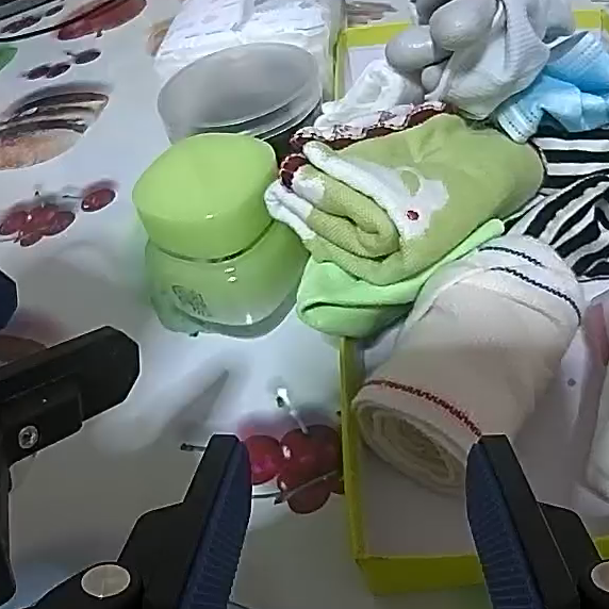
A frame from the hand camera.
Where in the image can you see the beige roll? (470, 357)
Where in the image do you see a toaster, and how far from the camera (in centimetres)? Not in this picture.
Locate the blue cloth and estimate the distance from the camera (centimetres). (574, 96), 23.1 cm
Point to a green folded cloth, then give the depth in centimetres. (422, 203), 18.1 cm
